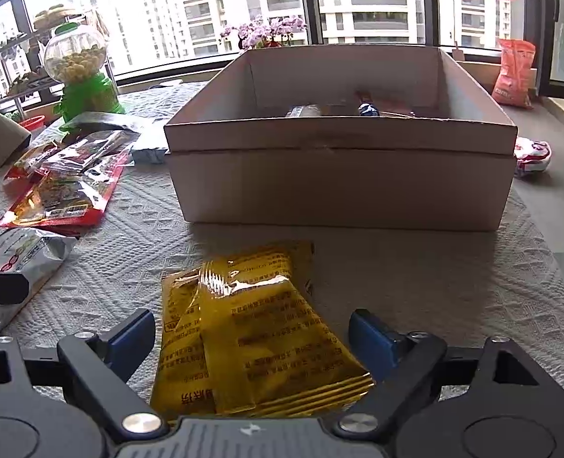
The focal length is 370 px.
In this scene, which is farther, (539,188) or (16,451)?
(539,188)

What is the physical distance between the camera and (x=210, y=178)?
0.21 metres

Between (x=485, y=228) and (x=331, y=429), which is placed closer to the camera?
(x=331, y=429)

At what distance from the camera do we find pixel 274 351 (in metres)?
0.13

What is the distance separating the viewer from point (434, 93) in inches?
12.65

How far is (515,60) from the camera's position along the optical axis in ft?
5.13

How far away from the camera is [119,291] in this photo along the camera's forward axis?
0.630ft

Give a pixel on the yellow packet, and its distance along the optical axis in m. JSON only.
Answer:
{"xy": [245, 329], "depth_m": 0.137}

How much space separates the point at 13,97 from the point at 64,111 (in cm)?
219.9

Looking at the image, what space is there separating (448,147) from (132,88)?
91.66 inches

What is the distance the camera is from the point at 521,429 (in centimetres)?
4.8

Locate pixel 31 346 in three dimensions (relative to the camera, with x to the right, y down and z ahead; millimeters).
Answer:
(-137, 66, 162)

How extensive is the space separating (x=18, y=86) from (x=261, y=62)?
2402mm

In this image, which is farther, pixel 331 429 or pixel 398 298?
pixel 398 298

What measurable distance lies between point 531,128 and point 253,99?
1.72m

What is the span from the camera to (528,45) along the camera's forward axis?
1521 millimetres

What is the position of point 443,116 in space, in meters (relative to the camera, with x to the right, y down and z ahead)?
(0.154, -0.104, 0.313)

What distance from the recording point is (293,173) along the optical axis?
0.20 meters
